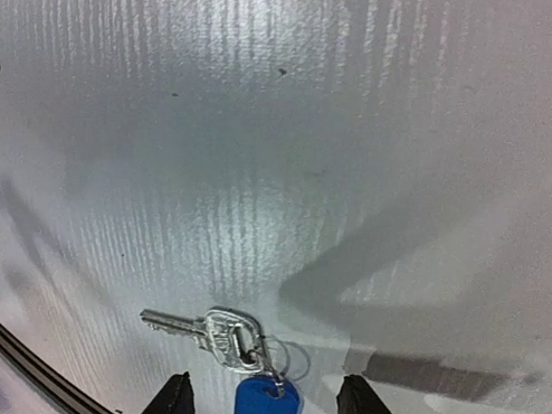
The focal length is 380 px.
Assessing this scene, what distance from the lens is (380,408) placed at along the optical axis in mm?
75

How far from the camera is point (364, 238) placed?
0.09 m

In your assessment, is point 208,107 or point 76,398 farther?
point 76,398

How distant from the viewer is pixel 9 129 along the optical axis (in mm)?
140

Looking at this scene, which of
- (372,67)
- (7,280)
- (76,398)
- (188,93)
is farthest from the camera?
(76,398)

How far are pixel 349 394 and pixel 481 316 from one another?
0.120ft

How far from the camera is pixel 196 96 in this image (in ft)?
0.30

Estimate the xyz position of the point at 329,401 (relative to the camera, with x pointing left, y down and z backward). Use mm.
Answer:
(-17, 62, -112)

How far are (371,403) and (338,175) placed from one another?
52mm

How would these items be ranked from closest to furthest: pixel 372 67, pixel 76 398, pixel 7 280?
pixel 372 67 → pixel 7 280 → pixel 76 398

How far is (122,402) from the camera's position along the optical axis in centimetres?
18.5

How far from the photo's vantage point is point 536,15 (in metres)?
0.05

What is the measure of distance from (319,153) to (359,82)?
18 millimetres

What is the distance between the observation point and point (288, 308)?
0.10 m

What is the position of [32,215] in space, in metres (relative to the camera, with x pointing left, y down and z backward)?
(0.113, 0.004, -0.153)

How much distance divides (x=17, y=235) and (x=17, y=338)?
140 millimetres

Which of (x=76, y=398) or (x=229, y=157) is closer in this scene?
(x=229, y=157)

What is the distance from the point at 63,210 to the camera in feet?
0.45

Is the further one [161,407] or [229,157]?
[229,157]

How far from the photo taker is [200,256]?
0.11m

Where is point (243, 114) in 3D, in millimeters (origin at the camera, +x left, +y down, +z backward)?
(8, -22, -88)

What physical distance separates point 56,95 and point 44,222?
0.06 meters

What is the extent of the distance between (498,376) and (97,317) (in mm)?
158
